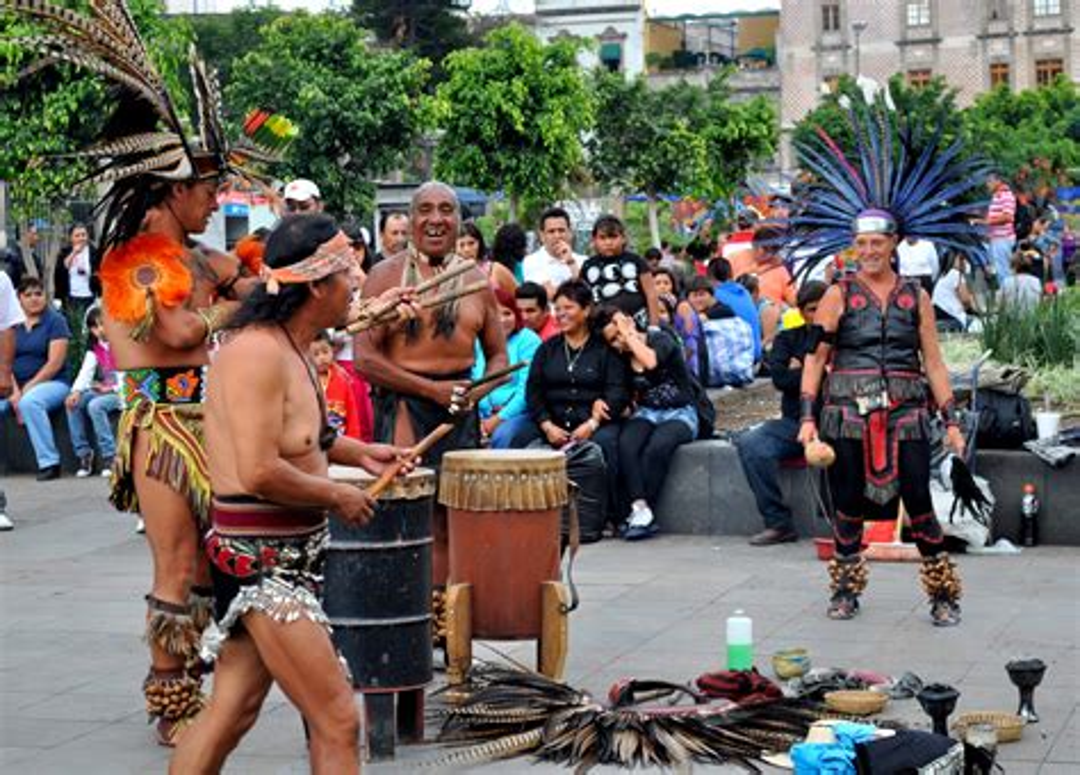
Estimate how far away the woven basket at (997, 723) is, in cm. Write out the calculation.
Edges: (954, 720), (1023, 732)
True span across the line of sight ≈ 26.0 cm
Span in pixels = √((1023 − 954)² + (732 − 720)²) = 70 px
Focal length ≈ 2060 px
Distance from the camera = focal length × true span ÷ span in pixels = 2060 × 26.0 ÷ 70 = 765.1 cm
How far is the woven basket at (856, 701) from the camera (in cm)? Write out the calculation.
Edges: (824, 703), (887, 702)
True span across the line of sight ≈ 24.5 cm
Span in pixels = √((887 − 824)² + (703 − 702)²) = 63 px
Distance from the camera = focal length × true span ÷ span in pixels = 2060 × 24.5 ÷ 63 = 801.1 cm
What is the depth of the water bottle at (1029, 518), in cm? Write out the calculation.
Edges: (1030, 483), (1028, 547)
True span across the line of sight ≈ 37.8 cm
Span in pixels = √((1030 − 1028)² + (547 − 483)²) = 64 px
Distance from the camera = focal length × true span ÷ span in pixels = 2060 × 37.8 ÷ 64 = 1216.7 cm
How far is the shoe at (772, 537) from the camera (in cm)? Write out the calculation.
Edges: (748, 539), (797, 537)
True span across the line of sight ≈ 29.9 cm
Span in pixels = √((797 − 748)² + (539 − 537)²) = 49 px
Distance from the camera = focal length × true span ÷ span in pixels = 2060 × 29.9 ÷ 49 = 1257.0 cm
